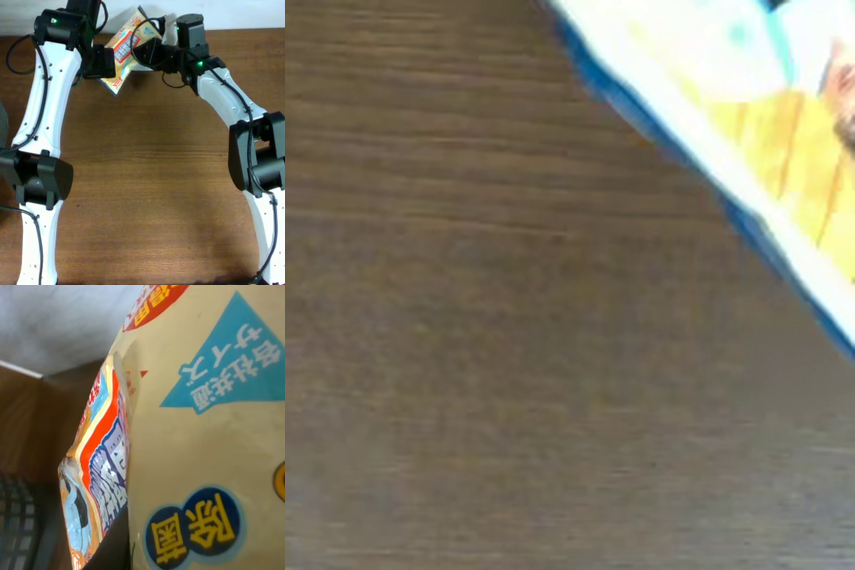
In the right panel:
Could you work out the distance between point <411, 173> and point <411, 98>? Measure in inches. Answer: Straight line: 0.9 in.
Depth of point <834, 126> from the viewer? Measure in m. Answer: About 0.163 m from the camera.
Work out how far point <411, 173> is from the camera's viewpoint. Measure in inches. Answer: Roughly 10.5 in from the viewpoint.
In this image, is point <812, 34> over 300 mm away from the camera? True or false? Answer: false
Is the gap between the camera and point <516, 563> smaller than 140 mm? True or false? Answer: false
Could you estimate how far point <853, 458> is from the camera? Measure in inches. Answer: The depth is 11.0 in.
